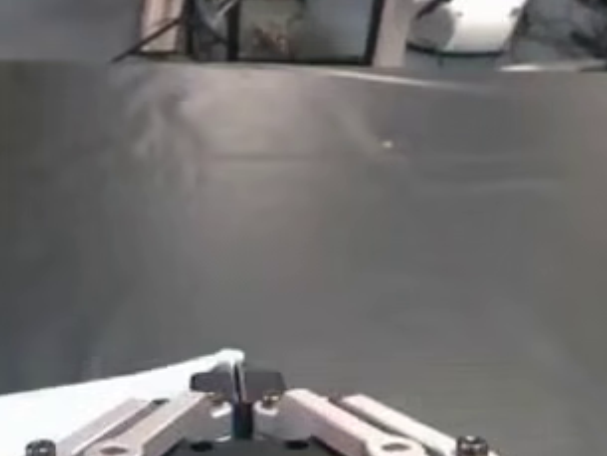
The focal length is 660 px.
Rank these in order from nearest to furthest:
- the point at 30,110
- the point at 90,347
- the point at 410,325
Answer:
the point at 90,347 → the point at 410,325 → the point at 30,110

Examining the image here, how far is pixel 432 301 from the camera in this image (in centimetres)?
30.1

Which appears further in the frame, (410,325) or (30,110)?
(30,110)

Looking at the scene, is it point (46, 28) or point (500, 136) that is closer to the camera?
point (500, 136)

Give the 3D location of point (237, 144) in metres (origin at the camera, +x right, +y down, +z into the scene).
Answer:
(-0.040, -0.050, 0.390)

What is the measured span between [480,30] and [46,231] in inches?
101.31

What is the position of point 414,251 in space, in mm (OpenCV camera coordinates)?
(52, 11, 328)

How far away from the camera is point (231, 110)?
42.4 centimetres

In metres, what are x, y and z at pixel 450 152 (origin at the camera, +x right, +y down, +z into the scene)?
(0.086, -0.045, 0.409)

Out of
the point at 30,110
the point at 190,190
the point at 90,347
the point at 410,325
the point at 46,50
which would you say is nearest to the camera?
the point at 90,347

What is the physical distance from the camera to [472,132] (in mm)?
434

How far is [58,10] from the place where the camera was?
2.848m

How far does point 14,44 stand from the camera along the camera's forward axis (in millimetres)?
2513

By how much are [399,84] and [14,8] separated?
2.877m

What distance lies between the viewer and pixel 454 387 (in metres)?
0.263

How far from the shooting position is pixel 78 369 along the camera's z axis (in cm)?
24.3

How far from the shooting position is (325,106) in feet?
1.449

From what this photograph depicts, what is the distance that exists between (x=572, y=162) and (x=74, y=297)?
302 millimetres

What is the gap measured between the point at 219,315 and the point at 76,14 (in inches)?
114.33

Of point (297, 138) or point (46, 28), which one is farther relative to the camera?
point (46, 28)

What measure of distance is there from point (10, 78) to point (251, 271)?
252 millimetres

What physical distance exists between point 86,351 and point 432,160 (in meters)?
0.235

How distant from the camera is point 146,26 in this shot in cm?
243.4
